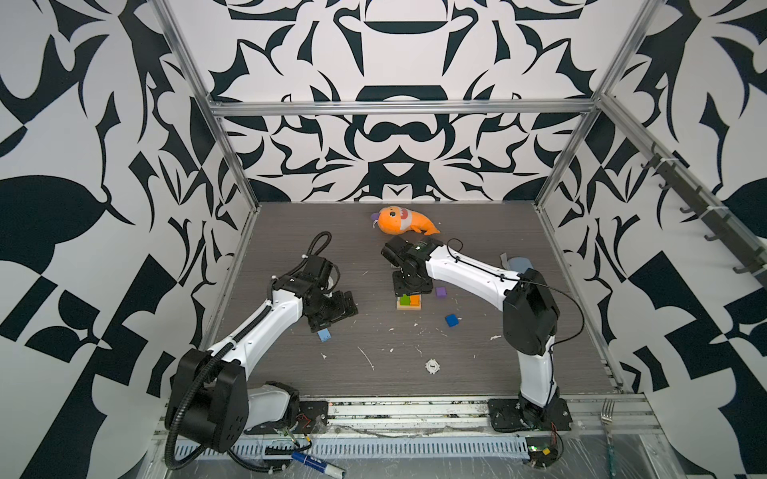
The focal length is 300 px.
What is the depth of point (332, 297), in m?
0.775
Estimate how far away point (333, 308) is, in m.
0.754
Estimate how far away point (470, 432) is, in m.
0.733
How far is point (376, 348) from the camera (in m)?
0.869
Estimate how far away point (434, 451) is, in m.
0.711
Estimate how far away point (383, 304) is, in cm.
95.0
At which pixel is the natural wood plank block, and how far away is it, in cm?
(400, 307), 93.5 cm
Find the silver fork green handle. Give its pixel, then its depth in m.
(606, 416), 0.749 m
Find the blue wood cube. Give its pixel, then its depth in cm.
(452, 320), 92.0 cm
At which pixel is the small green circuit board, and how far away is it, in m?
(541, 453), 0.711 m
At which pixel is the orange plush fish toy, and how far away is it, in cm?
(395, 224), 106.5 cm
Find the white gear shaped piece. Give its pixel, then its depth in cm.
(432, 366), 83.1 cm
